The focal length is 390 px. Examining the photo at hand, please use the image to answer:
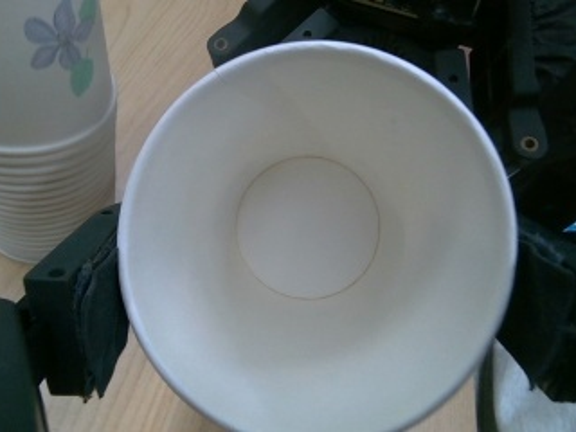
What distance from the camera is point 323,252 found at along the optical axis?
4.37 inches

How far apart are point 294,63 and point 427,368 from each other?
0.213ft

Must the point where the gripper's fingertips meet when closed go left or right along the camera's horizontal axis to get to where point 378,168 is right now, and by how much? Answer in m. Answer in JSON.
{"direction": "right", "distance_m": 0.020}

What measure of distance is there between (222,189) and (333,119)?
3.2 cm

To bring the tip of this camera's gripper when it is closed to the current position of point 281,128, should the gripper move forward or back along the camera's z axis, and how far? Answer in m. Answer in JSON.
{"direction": "back", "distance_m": 0.021}

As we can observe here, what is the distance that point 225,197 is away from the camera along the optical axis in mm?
100

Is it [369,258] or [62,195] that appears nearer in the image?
[369,258]

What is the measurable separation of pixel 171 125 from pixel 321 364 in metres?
0.060

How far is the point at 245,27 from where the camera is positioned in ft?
0.453

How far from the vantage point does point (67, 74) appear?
127 millimetres

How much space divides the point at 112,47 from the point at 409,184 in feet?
1.019

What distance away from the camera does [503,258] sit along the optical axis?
2.96 inches

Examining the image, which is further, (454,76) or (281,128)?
(454,76)

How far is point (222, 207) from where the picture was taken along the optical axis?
0.327 feet

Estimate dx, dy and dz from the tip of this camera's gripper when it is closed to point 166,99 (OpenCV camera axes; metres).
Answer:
(-0.098, -0.099, 0.188)

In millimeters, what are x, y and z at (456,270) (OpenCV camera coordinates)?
(35, 11, 83)

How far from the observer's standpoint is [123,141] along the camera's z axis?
26.7 centimetres

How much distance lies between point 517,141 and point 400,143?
60 mm

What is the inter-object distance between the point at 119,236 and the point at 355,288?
0.203 ft

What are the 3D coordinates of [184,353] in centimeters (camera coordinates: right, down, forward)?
(-2.1, 2.8, 7.7)

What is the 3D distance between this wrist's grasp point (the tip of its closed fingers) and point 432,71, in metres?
0.078

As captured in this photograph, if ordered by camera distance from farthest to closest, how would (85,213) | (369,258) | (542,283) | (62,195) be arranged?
1. (85,213)
2. (62,195)
3. (369,258)
4. (542,283)

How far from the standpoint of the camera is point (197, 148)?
0.271 ft

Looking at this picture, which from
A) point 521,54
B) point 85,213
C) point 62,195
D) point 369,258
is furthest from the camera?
point 85,213

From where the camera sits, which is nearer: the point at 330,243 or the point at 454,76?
the point at 330,243

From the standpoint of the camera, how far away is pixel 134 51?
1.050ft

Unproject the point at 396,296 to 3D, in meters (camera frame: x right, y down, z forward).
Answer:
(0.025, 0.019, 0.094)
